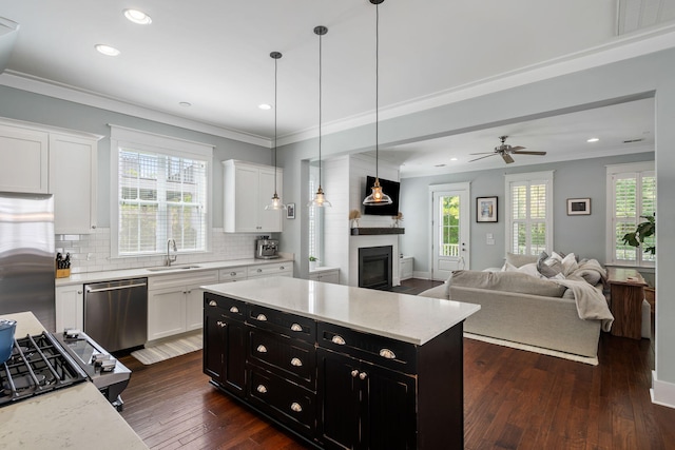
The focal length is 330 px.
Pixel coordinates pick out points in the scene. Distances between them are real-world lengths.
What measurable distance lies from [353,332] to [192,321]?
3.10 meters

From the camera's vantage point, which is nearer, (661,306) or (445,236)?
(661,306)

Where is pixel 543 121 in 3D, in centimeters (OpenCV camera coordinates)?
(289, -145, 470)

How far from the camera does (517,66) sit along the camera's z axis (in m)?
3.16

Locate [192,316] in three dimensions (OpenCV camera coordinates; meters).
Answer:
(-1.85, 1.17, 4.27)

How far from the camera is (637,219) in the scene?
614 centimetres

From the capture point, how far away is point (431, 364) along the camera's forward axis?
1.79 meters

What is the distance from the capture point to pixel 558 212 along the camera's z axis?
23.0ft

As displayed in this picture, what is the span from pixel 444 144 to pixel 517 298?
3.05 meters

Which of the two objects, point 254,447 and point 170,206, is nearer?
point 254,447

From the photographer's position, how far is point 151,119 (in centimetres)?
439

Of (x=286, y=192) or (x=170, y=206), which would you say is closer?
(x=170, y=206)

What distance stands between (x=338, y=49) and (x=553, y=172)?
6141mm

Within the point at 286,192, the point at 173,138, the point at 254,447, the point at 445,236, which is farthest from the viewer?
the point at 445,236

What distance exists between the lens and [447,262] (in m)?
8.48

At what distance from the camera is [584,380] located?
10.3 ft

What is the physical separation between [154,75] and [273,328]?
2.83m

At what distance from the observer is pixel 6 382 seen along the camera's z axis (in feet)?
3.38

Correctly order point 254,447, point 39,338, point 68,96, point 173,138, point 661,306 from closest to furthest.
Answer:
1. point 39,338
2. point 254,447
3. point 661,306
4. point 68,96
5. point 173,138

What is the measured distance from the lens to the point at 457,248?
8.38m

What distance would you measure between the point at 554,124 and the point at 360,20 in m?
3.77

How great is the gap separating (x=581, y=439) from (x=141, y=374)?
3.70 metres

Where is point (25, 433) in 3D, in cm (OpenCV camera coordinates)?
(-76, 51, 81)
